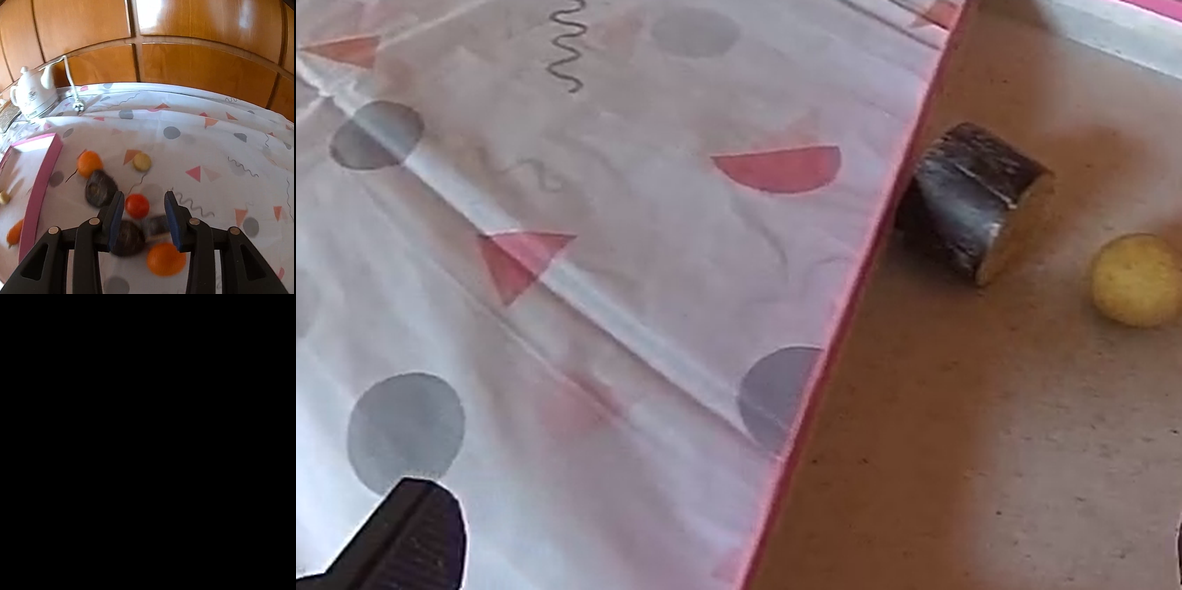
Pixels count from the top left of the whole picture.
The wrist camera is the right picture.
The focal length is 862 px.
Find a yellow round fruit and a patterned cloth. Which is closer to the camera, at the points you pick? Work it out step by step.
Yellow round fruit: pixel (1142, 281), depth ~ 21.5 cm
Patterned cloth: pixel (408, 100), depth ~ 25.0 cm
Comparison: 21.5 < 25.0
Closer to the camera: yellow round fruit
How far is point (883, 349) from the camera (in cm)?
20.8
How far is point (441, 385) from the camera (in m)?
0.19
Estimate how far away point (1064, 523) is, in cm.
18.3
